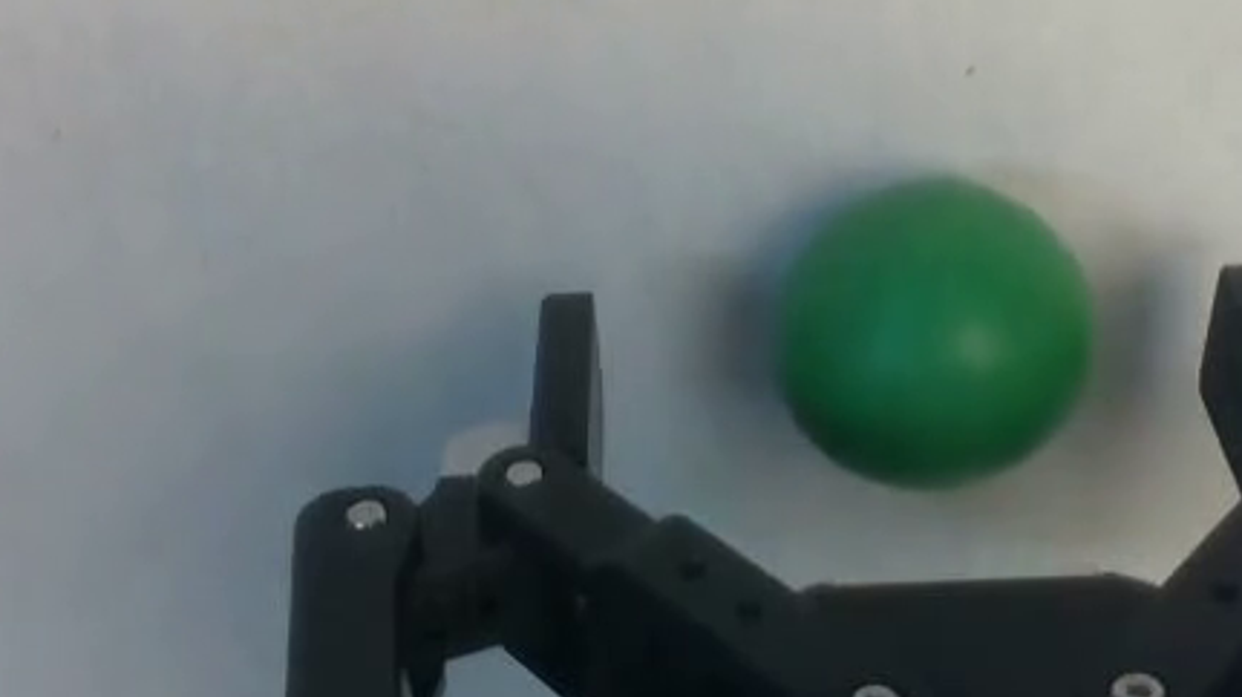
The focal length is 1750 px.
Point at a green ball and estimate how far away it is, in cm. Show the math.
Location: (937, 329)
Edges: (776, 331), (1093, 331)
Apparent span = 1093 - 776 = 317 px
Real span ≈ 4.3 cm
Depth = focal length · real span / apparent span = 1750 · 4.3 / 317 = 23.7 cm
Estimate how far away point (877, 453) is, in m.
0.242
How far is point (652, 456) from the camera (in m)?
0.290
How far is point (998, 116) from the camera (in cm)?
24.9
